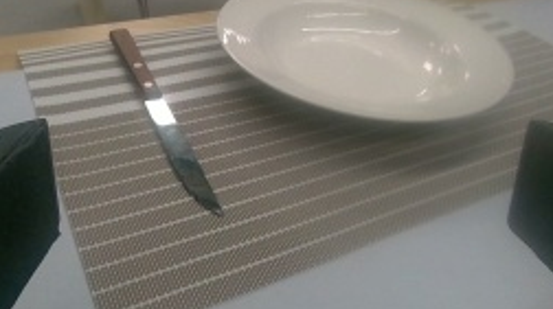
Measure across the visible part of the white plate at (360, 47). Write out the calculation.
Real size ≈ 20.8 cm
Edge pixels: (219, 14), (511, 87)
Size in the image = sqrt((511 - 219)^2 + (87 - 14)^2) = 301 px
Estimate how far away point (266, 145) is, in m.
0.298
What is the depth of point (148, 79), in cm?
33.9
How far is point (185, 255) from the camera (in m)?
0.228
